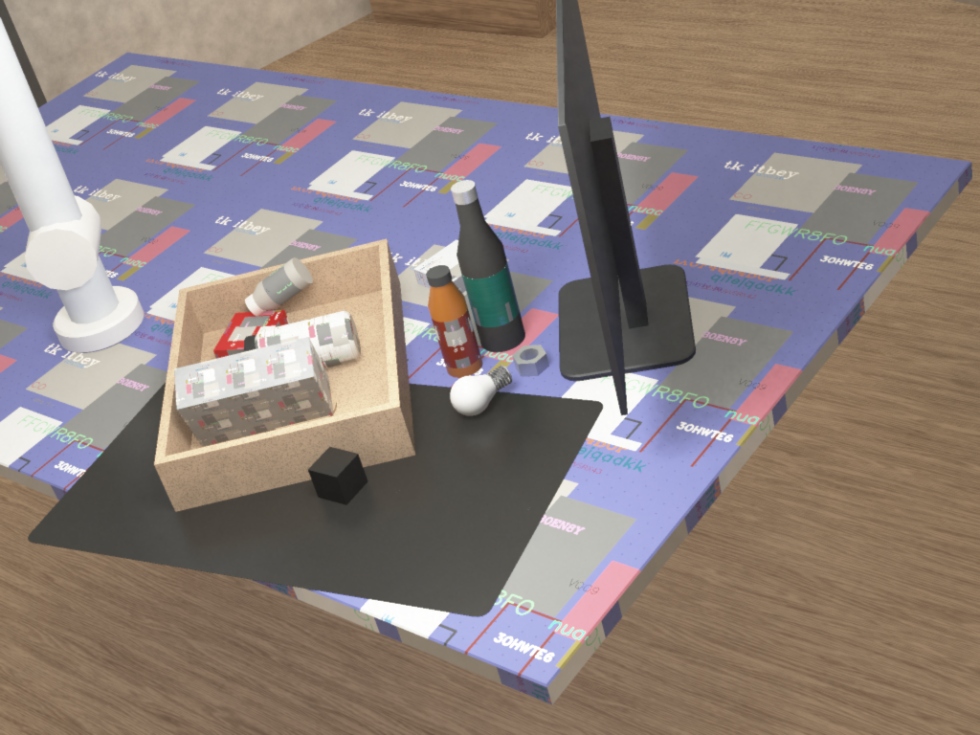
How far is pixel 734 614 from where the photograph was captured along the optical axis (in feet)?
8.582

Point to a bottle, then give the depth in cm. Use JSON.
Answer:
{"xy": [279, 287], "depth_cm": 206.5}

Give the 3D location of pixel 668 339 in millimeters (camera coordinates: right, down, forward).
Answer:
(222, -35, 1886)

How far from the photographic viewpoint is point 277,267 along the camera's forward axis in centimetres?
211.5

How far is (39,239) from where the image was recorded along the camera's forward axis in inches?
82.16

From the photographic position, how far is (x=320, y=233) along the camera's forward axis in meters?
2.328

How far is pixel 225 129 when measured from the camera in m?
2.716

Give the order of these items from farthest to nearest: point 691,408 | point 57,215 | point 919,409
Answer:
1. point 919,409
2. point 57,215
3. point 691,408

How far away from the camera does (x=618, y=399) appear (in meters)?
1.658

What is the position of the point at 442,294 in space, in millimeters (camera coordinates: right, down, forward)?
(-58, -90, 1870)

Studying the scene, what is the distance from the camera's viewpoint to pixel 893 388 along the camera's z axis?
3010 millimetres

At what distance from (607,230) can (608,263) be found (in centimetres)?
9.6

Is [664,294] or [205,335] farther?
[205,335]

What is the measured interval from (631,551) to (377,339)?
1.898 feet

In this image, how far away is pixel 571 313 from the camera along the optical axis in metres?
1.980

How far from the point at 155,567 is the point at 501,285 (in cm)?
143.9

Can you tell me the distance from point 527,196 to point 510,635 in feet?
2.954

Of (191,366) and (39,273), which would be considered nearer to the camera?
(191,366)
